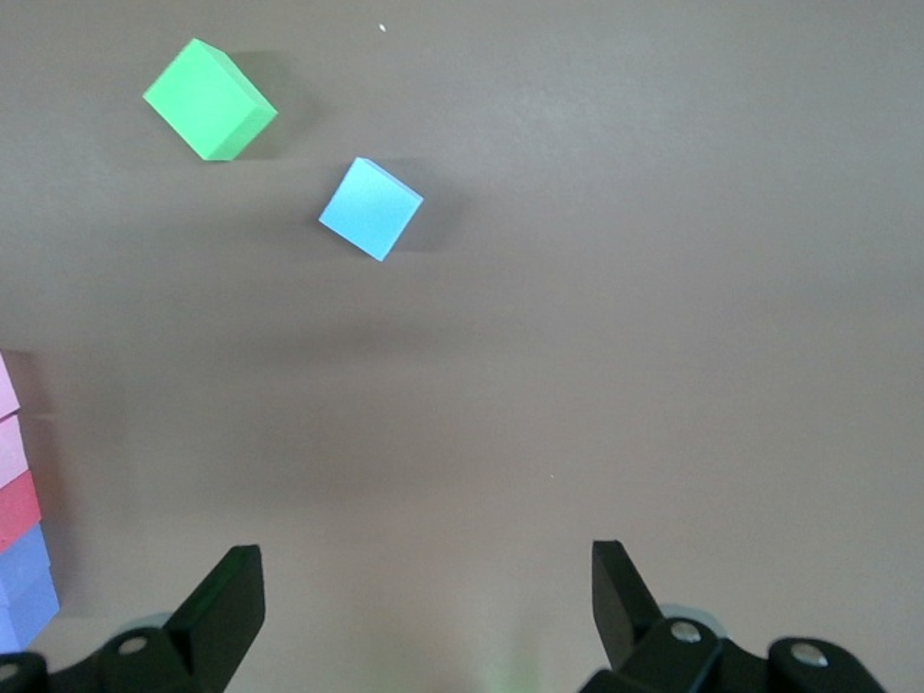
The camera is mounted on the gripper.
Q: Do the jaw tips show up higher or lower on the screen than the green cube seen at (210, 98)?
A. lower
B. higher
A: A.
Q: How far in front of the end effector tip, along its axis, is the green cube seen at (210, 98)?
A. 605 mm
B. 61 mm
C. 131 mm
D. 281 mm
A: D.
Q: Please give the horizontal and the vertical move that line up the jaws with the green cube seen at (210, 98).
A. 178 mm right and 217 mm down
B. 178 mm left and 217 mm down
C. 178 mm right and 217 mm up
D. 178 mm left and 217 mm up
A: D.
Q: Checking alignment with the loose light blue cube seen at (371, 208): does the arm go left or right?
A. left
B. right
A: A.
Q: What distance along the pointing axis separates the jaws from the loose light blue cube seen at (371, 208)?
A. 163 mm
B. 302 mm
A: B.
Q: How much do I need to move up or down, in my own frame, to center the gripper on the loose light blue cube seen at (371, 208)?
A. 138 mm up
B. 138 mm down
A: A.
